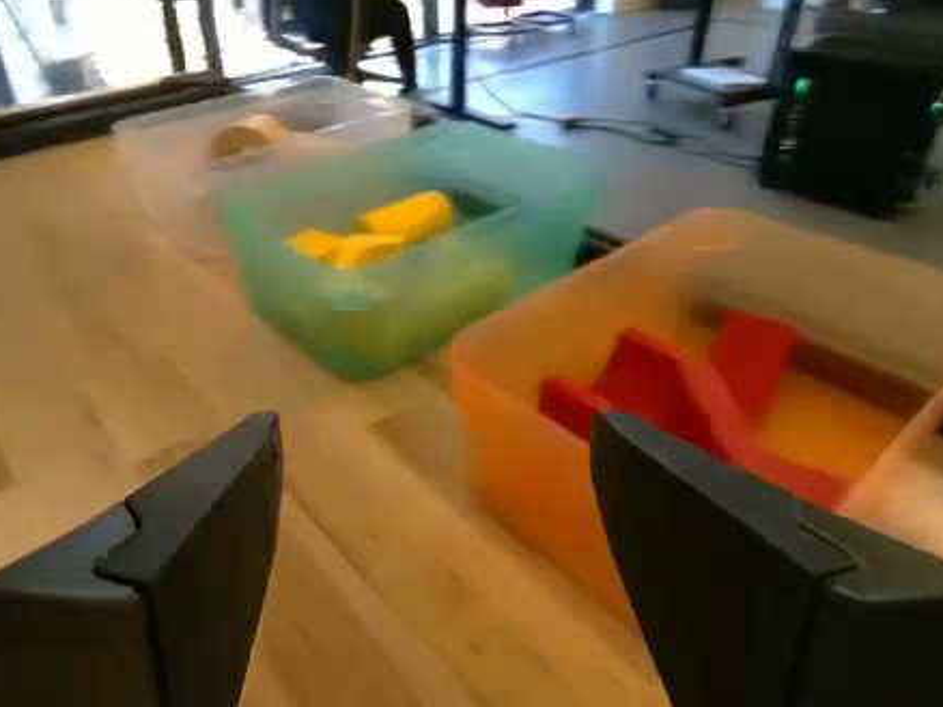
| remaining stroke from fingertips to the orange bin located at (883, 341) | 17.9 cm. |
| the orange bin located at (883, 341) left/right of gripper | Right. |
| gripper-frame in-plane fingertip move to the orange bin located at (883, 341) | 20.4 cm to the right, 5.6 cm down. |
